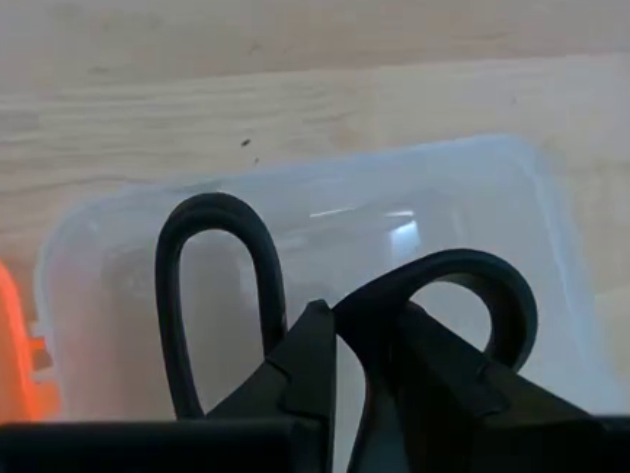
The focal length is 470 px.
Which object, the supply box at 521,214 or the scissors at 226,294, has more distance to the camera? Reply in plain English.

My answer is the supply box.

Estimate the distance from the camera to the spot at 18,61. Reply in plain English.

The depth is 5.3 in.

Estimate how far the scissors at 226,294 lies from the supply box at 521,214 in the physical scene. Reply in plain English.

roughly 4.6 in

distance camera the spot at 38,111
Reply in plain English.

5.3 in or so.

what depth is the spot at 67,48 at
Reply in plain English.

Its depth is about 5.5 in.

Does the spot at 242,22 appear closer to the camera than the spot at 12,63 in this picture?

no

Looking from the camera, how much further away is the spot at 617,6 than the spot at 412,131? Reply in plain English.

1.8 in, approximately.

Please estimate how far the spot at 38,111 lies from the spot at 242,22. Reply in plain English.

It comes to 2.8 in.

